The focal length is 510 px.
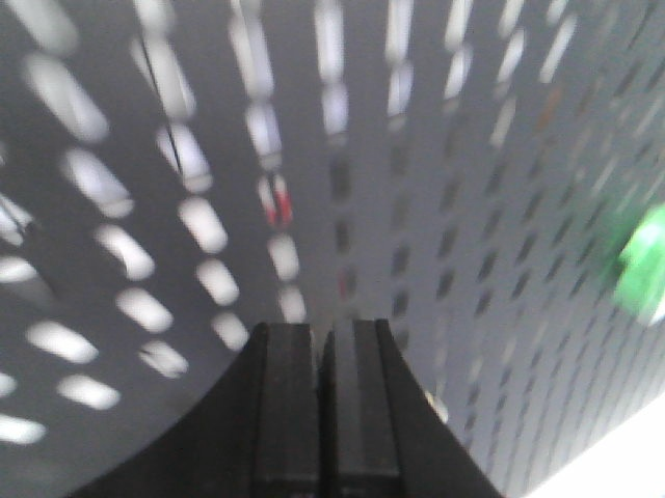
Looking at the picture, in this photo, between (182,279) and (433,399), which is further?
(433,399)

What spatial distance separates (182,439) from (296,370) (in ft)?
0.076

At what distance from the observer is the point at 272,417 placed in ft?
0.250

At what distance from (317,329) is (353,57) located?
0.238 feet

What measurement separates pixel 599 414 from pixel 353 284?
21.6 centimetres

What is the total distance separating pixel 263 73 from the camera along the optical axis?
4.01 inches

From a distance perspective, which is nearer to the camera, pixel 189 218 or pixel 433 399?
pixel 189 218

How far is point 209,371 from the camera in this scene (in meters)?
0.129

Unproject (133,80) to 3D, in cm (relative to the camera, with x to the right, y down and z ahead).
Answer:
(-3.3, -2.6, 9.1)

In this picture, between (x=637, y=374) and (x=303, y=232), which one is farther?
(x=637, y=374)

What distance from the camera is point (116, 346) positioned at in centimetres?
11.1

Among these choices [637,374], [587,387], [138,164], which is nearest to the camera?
[138,164]

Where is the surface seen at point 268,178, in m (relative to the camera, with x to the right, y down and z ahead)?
(-0.011, -0.011, 0.113)

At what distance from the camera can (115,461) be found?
12.9 centimetres

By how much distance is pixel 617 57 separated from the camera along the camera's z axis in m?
0.150

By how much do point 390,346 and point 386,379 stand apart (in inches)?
0.48

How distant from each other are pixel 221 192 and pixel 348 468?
0.202ft

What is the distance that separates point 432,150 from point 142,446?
0.345 feet

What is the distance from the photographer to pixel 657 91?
167 millimetres

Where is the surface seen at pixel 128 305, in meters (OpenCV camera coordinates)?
(-0.040, 0.016, 0.108)

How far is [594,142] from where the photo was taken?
6.38 inches

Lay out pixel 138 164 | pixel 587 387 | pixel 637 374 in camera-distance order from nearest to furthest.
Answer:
pixel 138 164
pixel 587 387
pixel 637 374

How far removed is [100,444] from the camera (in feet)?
0.400
